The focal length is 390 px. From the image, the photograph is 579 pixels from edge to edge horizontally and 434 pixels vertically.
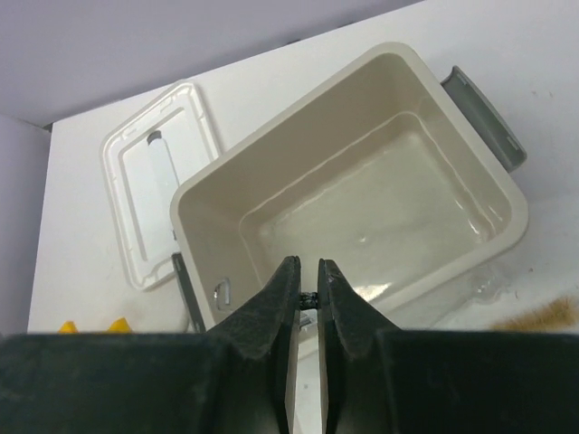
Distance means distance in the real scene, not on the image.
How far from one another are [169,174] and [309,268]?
0.29 m

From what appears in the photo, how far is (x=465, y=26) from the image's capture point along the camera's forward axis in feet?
1.53

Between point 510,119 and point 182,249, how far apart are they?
38.3 cm

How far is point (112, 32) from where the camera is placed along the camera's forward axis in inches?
22.19

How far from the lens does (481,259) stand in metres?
0.28

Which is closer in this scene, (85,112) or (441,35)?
(441,35)

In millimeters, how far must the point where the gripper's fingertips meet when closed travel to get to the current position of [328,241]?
343

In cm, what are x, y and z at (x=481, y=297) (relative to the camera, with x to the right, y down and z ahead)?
(20.2, 8.4, 39.7)

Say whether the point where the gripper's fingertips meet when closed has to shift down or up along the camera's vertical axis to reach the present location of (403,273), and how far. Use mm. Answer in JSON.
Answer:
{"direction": "down", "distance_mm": 46}

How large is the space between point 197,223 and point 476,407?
1.368 feet

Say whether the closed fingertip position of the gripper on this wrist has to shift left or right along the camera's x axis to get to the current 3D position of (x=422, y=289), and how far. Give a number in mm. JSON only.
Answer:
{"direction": "right", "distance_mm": 94}

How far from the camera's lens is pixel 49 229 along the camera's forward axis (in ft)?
2.45

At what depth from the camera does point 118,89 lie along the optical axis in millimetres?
709

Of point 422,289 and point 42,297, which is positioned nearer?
point 422,289

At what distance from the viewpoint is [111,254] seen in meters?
0.66

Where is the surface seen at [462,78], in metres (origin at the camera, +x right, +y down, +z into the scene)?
(0.150, -0.120, 0.328)

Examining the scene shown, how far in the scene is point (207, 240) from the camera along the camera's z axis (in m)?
0.43

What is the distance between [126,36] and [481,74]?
484 millimetres

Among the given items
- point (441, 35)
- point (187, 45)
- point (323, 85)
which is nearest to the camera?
point (323, 85)

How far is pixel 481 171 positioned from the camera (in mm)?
303

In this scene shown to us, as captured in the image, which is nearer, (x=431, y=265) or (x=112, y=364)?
(x=112, y=364)

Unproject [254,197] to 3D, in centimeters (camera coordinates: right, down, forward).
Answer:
(-4.1, -2.4, 47.7)

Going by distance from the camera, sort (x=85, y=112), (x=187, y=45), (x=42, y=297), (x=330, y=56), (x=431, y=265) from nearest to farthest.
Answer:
1. (x=431, y=265)
2. (x=330, y=56)
3. (x=187, y=45)
4. (x=42, y=297)
5. (x=85, y=112)

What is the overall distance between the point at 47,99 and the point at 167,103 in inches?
9.84

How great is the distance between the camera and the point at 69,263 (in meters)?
0.70

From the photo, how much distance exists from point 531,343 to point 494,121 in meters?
0.33

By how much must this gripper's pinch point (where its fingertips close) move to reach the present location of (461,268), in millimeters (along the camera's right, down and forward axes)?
(120, 20, 133)
